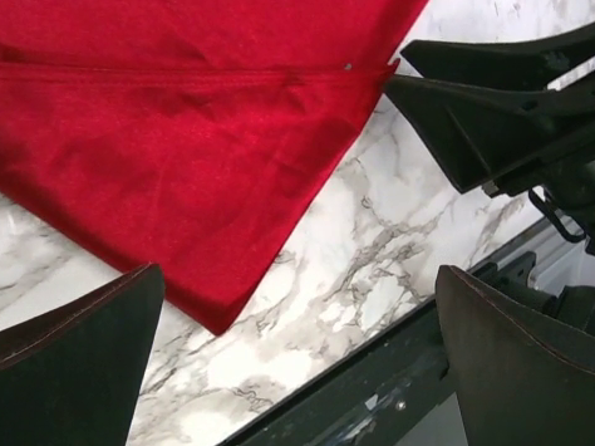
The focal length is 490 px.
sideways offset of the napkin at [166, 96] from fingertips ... Left: 69 mm
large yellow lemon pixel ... Can't see any large yellow lemon
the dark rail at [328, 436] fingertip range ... 309 mm
